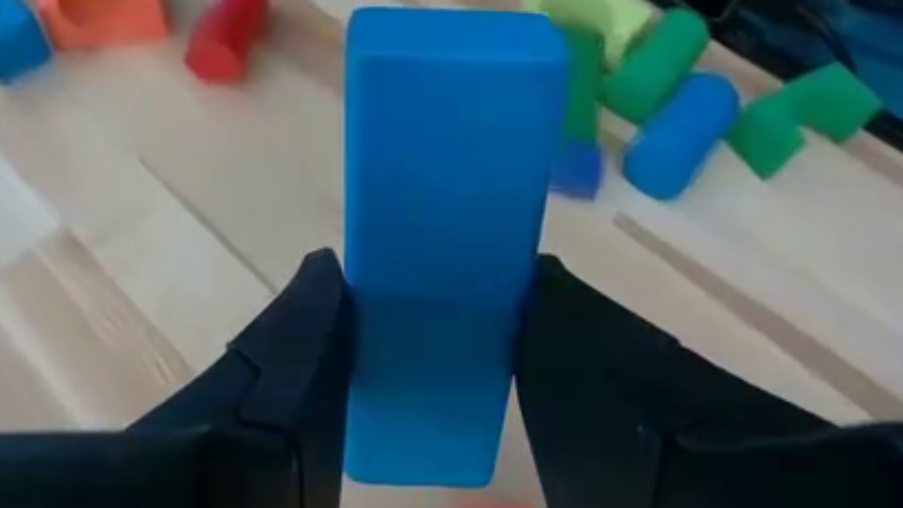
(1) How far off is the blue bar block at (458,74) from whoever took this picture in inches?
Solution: 3.1 in
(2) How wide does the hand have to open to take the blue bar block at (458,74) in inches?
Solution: 0.9 in
